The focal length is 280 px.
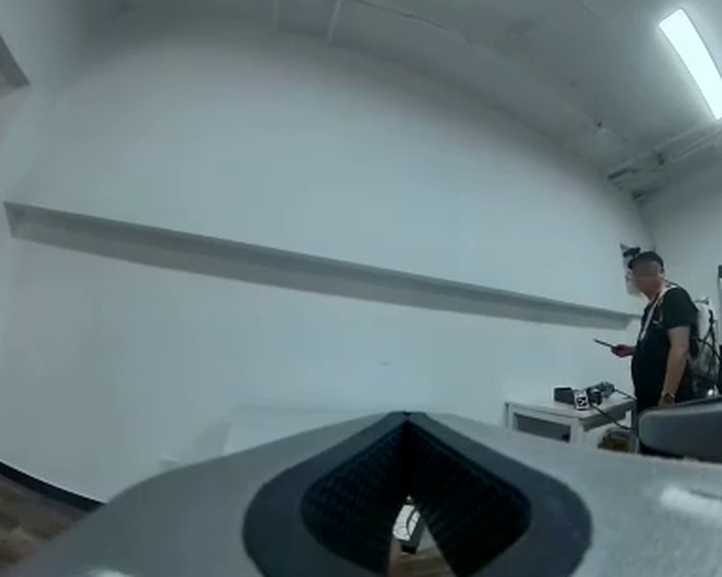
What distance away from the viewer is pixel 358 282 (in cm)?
147.1

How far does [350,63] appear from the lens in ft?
5.118

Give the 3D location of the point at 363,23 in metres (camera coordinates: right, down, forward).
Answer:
(-0.035, -1.675, 1.398)

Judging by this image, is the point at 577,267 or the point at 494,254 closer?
the point at 494,254

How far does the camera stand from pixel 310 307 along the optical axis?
139.0 centimetres

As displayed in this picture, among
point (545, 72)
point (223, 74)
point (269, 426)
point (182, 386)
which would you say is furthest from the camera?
point (545, 72)

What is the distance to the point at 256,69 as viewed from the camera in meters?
1.382

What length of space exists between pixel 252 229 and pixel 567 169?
2.563 meters

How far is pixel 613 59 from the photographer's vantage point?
1164mm

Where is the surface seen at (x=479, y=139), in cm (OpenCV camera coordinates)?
(81.5, -105.7, 173.7)

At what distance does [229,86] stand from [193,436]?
5.825 feet

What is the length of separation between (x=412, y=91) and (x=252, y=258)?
149.3 centimetres

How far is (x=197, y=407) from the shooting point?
1.179 m

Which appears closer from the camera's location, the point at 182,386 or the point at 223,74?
the point at 182,386

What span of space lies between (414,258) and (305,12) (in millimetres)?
1707

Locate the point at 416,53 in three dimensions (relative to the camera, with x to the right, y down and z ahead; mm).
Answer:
(338, -1598, 1558)

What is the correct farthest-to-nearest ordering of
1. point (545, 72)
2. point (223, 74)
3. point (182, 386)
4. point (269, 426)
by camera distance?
point (545, 72) → point (223, 74) → point (182, 386) → point (269, 426)

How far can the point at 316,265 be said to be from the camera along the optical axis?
142.0 cm

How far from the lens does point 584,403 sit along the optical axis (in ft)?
3.666

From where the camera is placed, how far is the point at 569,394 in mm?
1371

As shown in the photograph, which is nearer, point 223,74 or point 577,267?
point 223,74

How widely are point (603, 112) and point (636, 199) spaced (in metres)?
1.508

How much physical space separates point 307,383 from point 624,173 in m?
3.462
